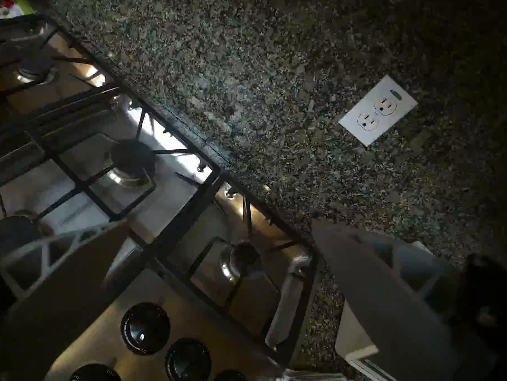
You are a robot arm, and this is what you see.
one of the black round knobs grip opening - 6.6 cm
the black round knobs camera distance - 33.9 cm
